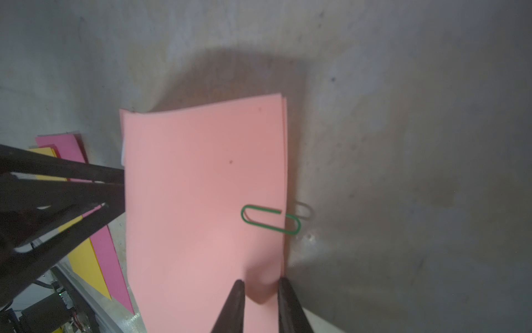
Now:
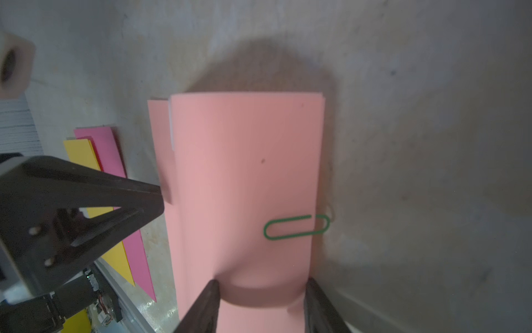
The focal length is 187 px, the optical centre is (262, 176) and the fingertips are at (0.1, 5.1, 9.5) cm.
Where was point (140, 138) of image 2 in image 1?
[106, 146]
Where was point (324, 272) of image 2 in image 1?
[294, 272]
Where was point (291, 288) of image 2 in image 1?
[265, 284]
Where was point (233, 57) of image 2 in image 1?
[191, 63]
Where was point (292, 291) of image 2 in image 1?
[265, 288]
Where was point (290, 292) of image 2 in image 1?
[264, 289]
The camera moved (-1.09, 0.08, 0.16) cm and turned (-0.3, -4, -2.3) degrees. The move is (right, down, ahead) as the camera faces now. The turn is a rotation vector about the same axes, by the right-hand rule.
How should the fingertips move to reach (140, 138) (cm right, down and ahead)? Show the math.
Match in image 1: (106, 146)
Lens distortion: small
Without the rotation = (106, 146) rotated by (0.3, 4, 2.3) degrees = (128, 141)
Parallax in x = 128 - 140 = -12 px
Pixels from centre = 128 - 262 = -134 px
Depth = (focal length * move right - pixels from centre * move ahead) / parallax = (187 * (-1.09) - (-134) * 0.16) / (-12) = (-203.83 - (-21.44)) / (-12) = -182.39 / (-12) = 15.2 cm
Right of the camera: about -9.9 cm
Down from the camera: about -2.9 cm
From the fingertips = (right, down, depth) - fingertips = (-9.9, -2.9, 15.2) - (0.1, 5.1, 9.5) = (-10.0, -8.0, 5.7) cm
Would the fingertips close on that exact spot? no
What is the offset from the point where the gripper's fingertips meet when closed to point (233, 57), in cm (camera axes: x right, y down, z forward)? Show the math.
Match in image 1: (191, 63)
Lens distortion: small
Without the rotation = (191, 63) rotated by (0.3, 4, 2.3) degrees = (210, 62)
Parallax in x = 210 - 233 = -23 px
Pixels from centre = 210 - 262 = -52 px
Depth = (focal length * move right - pixels from centre * move ahead) / parallax = (187 * (-1.09) - (-52) * 0.16) / (-23) = (-203.83 - (-8.32)) / (-23) = -195.51 / (-23) = 8.5 cm
Right of the camera: about -1.3 cm
Down from the camera: about -5.1 cm
From the fingertips = (right, down, depth) - fingertips = (-1.3, -5.1, 8.5) - (0.1, 5.1, 9.5) = (-1.4, -10.2, -1.0) cm
Would the fingertips close on that exact spot? no
